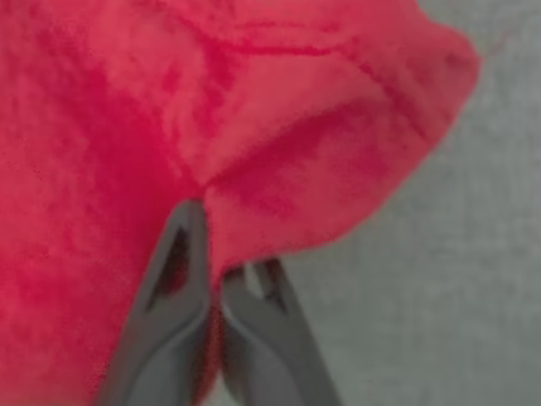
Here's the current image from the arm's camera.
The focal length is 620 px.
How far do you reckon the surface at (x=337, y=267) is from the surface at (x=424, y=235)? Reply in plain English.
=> Best guess: 23 mm.
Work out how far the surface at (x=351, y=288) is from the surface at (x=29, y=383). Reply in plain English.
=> Somewhere around 86 mm.
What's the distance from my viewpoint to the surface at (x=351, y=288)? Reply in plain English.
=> Maybe 162 mm.
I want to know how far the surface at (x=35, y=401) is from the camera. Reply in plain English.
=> It's 157 mm away.
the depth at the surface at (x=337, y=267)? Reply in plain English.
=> 161 mm.
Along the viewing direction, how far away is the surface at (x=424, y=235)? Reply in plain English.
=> 159 mm.
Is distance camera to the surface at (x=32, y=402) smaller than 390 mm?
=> Yes
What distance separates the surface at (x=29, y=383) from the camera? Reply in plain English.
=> Estimated at 155 mm.
